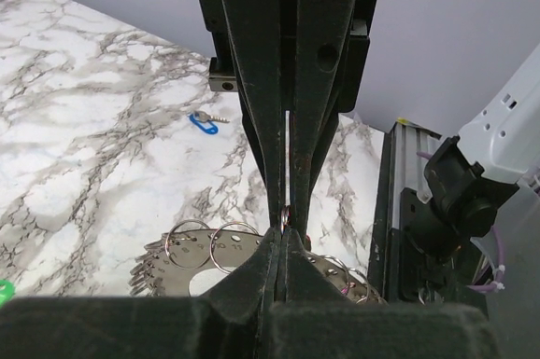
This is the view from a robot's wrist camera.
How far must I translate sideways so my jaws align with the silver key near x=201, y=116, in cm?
13.3 cm to the left
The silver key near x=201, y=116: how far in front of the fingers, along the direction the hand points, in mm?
~339 mm
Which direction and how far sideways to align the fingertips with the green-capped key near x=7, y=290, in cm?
22.4 cm to the left
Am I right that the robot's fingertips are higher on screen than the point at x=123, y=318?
yes
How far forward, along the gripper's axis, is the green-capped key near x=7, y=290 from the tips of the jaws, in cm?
~4.3 cm
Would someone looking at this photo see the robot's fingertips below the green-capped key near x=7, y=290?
no
